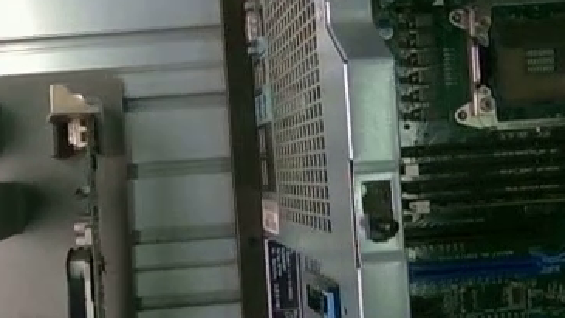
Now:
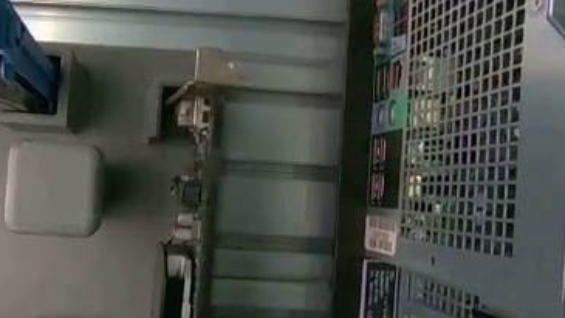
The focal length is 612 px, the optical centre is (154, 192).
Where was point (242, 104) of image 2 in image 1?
[143, 112]
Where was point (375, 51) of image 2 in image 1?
[249, 51]
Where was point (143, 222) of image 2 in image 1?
[64, 230]
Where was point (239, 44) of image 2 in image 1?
[130, 58]
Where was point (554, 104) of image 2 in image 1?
[336, 101]
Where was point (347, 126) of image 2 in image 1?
[234, 121]
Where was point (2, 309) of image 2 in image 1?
out of view
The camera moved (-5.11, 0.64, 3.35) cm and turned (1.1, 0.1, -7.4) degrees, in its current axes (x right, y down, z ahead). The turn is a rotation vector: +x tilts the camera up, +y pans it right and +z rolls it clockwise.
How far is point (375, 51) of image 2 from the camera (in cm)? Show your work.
Same point in image 1: (249, 51)
Lens distortion: small
With the camera's turn undone = (249, 51) rotated by (-1.1, -0.1, 7.4) degrees = (264, 77)
Shift in x = 264 - 375 = -111 px
Pixels from centre = 264 - 154 = 110 px
Depth = (focal length × move right - pixels from centre × move ahead) / shift = (612 × (-5.11) - 110 × 3.35) / (-111) = (-3127.32 - 368.5) / (-111) = -3495.82 / (-111) = 31.5 cm
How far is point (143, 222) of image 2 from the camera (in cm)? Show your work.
Same point in image 1: (64, 230)
Lens distortion: small
With the camera's turn undone = (64, 230) rotated by (-1.1, -0.1, 7.4) degrees = (58, 230)
Shift in x = 58 - 143 = -85 px
Pixels from centre = 58 - 154 = -96 px
Depth = (focal length × move right - pixels from centre × move ahead) / shift = (612 × (-5.11) - (-96) × 3.35) / (-85) = (-3127.32 - (-321.6)) / (-85) = -2805.72 / (-85) = 33.0 cm
